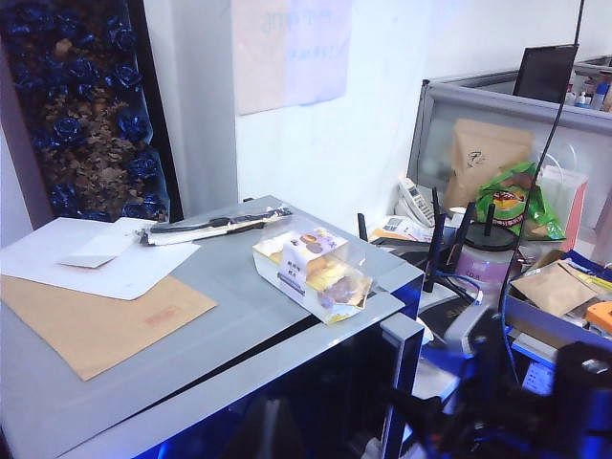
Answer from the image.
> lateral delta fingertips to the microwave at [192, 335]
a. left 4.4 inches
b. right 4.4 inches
a. left 4.4 inches
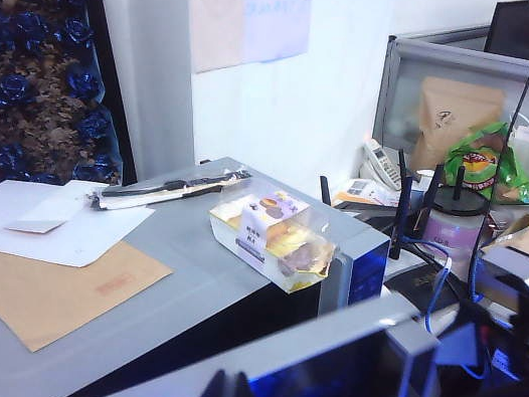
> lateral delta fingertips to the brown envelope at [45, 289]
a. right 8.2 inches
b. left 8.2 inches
b. left 8.2 inches
